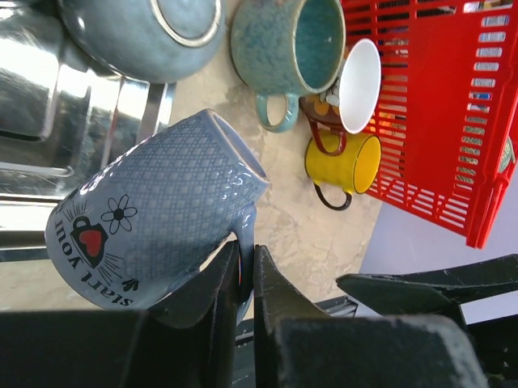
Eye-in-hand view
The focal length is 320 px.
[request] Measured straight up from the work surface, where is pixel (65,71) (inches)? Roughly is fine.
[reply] 0 inches
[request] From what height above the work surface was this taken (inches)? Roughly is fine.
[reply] 10 inches
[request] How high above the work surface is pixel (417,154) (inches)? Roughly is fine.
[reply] 5 inches
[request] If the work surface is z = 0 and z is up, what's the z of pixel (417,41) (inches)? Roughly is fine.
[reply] 5 inches
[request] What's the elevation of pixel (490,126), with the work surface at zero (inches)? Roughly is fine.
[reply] 9 inches
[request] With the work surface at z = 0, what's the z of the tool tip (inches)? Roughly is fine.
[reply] 7 inches
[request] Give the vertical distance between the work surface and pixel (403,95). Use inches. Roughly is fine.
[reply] 4 inches
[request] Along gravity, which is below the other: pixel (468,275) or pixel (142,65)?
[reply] Pixel (142,65)
